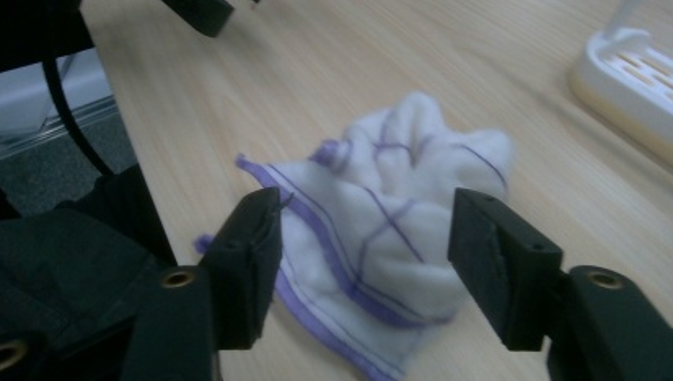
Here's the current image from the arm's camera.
**Find the real distance, not the image one, between the spot at (582, 217) and the spot at (253, 121). Measure in inches.**
Approximately 7.9 in.

**Please compare the spot at (253, 121) and the spot at (582, 217) and say which is nearer to the camera.**
The spot at (582, 217).

**Say the depth of the spot at (238, 214). Measure in inches.**
Approximately 3.3 in.

**Guess how far the spot at (460, 75) is from the lens. Measure in inches.**
Approximately 10.1 in.

**Between the spot at (171, 36) and the spot at (629, 88), what's the distance? Measure in inches.**
Approximately 12.8 in.

**Find the distance between the spot at (171, 36) and the camera. Measure in inches.**
Approximately 11.2 in.

**Estimate how far from the lens the spot at (83, 218) is. Measure in inches.**
Approximately 11.3 in.

**What's the depth of the spot at (629, 88) in this frame? Measure in inches.**
Approximately 8.4 in.

